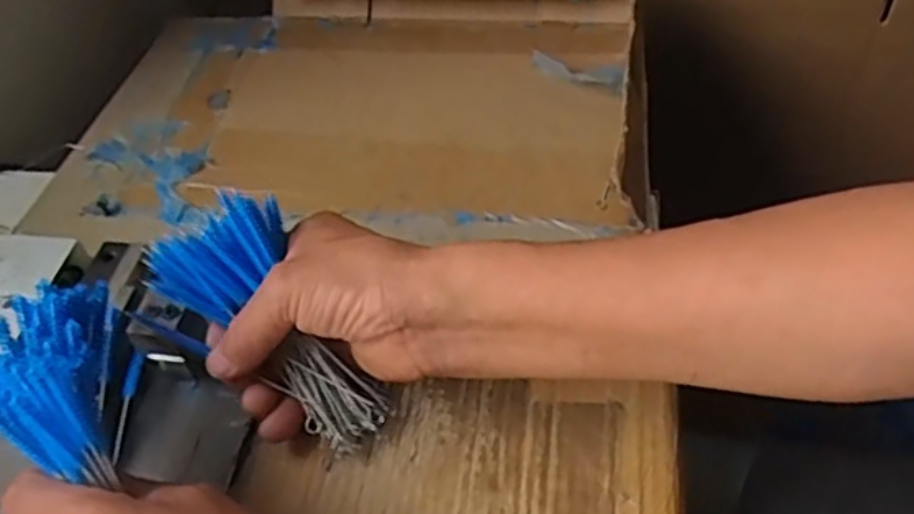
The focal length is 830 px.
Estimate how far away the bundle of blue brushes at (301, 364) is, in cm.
41.3
